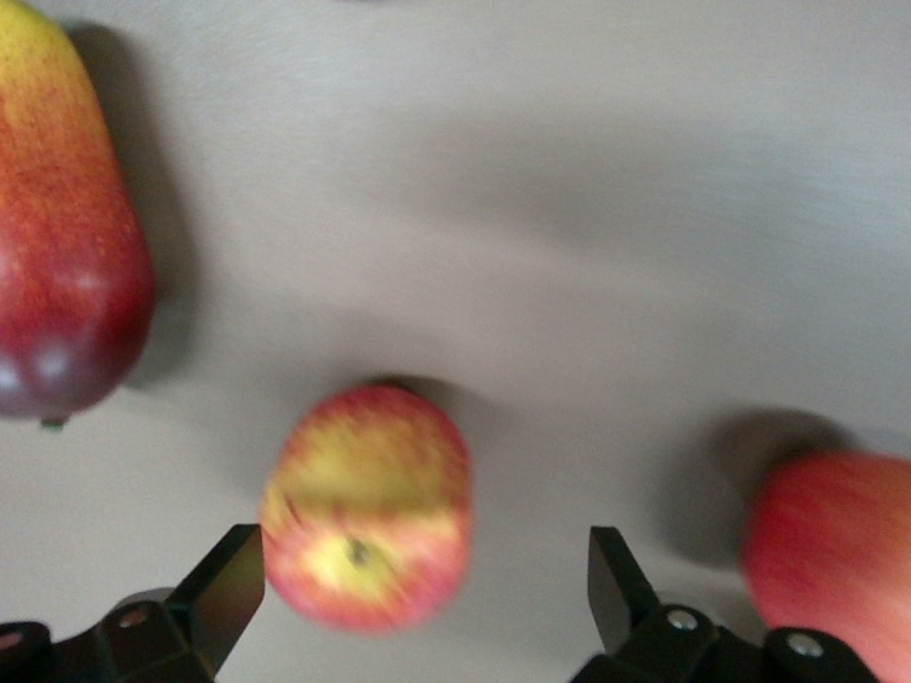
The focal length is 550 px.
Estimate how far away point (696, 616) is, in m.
0.104
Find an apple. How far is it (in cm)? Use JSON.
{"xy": [367, 528], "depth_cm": 15.7}
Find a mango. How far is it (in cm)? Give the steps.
Location: (64, 242)
Opposite edges: (77, 54), (77, 411)
Size in pixels = 411 − 54 = 357 px
True size ≈ 10.5 cm
Distance from the camera = focal length × true size ÷ size in pixels = 550 × 10.5 ÷ 357 = 16.2 cm
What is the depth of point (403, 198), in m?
0.185
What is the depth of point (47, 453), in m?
0.228
